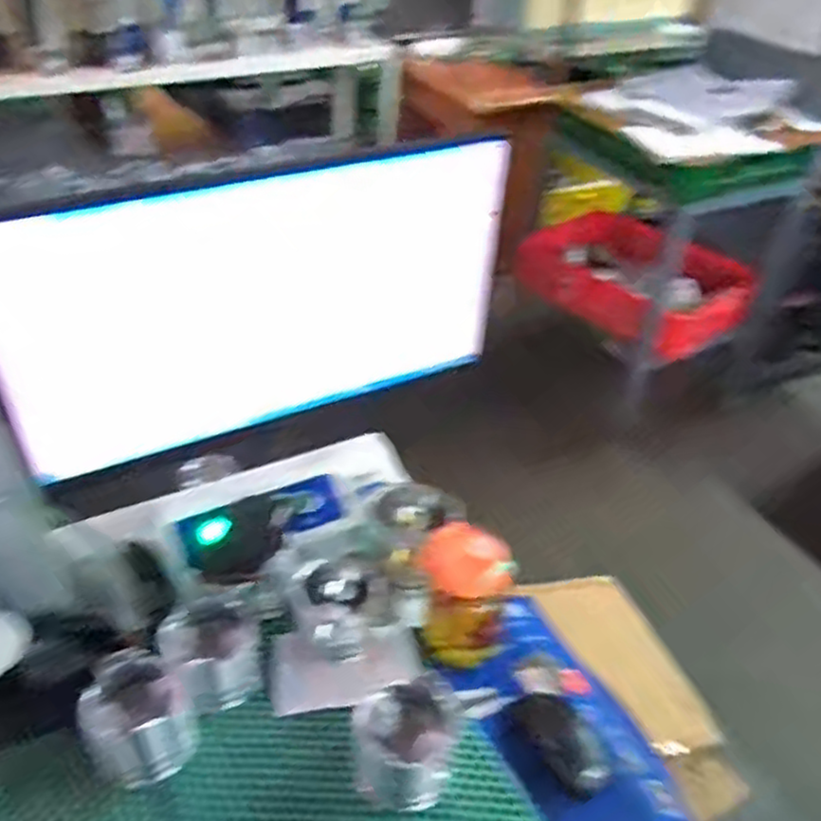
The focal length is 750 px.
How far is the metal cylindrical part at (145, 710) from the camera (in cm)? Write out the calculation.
Opposite edges: (137, 649), (137, 789)
Physical size ~ 13.5 cm
Size in the image = 789 - 649 = 140 px
Depth = focal length * physical size / size in the image = 750 * 13.5 / 140 = 72.3 cm
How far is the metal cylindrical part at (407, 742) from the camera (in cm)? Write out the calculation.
Opposite edges: (407, 680), (407, 813)
Physical size ~ 12.5 cm
Size in the image = 813 - 680 = 133 px
Depth = focal length * physical size / size in the image = 750 * 12.5 / 133 = 70.5 cm
